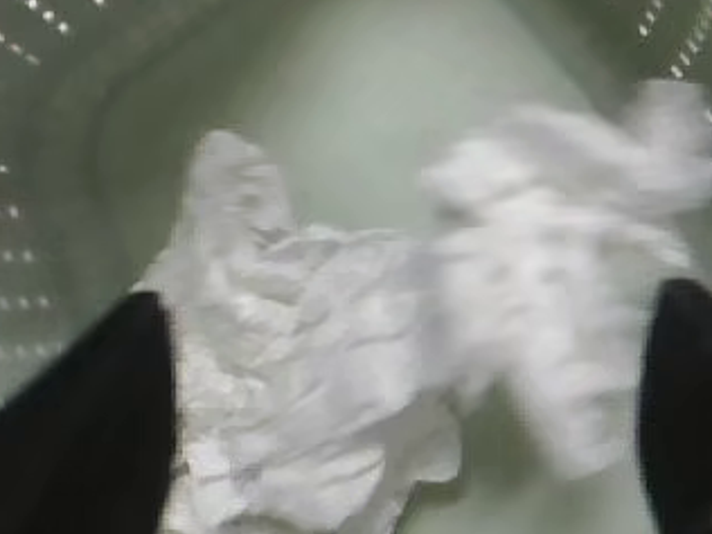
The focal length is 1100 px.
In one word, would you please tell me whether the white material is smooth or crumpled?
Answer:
Crumpled
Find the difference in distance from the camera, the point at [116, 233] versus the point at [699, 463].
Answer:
210mm
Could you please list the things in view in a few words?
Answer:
White wads, black gripper fingers, perforated greenish-grey container
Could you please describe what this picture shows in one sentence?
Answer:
Two black gripper fingers reach toward crumpled white wads, which look like paper or tissue, inside a greenish-grey container with small holes in its sides.
